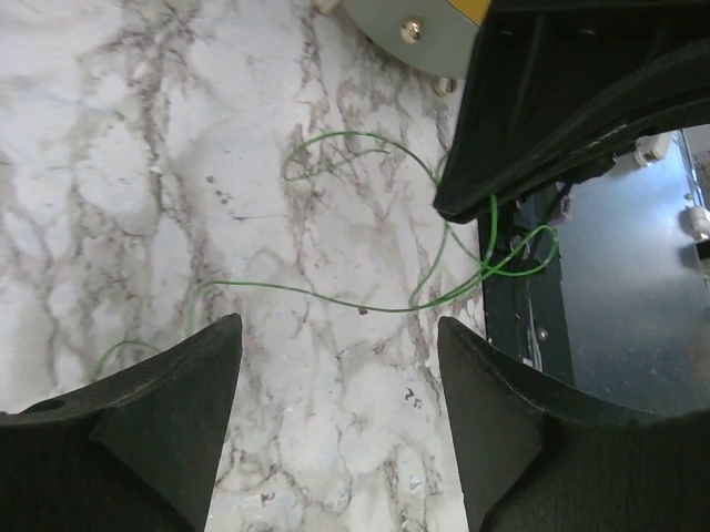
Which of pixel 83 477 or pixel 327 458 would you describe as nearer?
pixel 83 477

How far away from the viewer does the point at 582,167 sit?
15.61 inches

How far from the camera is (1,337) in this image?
9.26 inches

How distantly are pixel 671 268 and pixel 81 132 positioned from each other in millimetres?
776

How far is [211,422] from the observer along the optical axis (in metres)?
0.117

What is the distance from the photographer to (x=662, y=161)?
76.1 cm

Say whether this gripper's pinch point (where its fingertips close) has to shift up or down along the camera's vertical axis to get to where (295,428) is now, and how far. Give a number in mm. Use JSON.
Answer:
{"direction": "down", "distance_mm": 91}

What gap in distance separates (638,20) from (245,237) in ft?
0.856

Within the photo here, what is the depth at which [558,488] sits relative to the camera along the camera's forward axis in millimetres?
61

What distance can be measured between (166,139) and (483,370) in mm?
299

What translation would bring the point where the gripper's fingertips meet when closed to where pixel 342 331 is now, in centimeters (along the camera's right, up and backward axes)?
(-0.6, -2.9, -19.5)

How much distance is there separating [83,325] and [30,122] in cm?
13.5

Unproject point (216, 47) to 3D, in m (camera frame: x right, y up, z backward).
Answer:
(-0.118, 0.187, -0.358)

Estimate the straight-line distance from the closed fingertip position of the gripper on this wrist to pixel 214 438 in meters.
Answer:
0.052

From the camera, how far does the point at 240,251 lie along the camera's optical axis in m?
0.319

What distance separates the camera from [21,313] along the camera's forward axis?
24.2cm

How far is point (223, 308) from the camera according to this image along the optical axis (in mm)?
302

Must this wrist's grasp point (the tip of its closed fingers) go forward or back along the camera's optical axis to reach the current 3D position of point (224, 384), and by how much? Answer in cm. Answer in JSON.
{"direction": "back", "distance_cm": 2.1}

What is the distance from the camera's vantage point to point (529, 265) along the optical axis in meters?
0.483

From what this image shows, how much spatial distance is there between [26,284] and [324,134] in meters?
0.252

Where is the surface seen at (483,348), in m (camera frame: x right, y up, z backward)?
(0.032, -0.020, -0.111)

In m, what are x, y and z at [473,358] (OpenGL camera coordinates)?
(0.027, -0.021, -0.104)

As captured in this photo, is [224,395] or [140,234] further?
[140,234]

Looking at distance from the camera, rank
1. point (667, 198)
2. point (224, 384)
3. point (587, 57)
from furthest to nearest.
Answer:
1. point (667, 198)
2. point (587, 57)
3. point (224, 384)

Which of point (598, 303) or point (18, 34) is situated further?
point (598, 303)

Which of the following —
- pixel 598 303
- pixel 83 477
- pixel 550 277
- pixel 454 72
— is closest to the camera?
pixel 83 477

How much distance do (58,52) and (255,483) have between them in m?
0.318
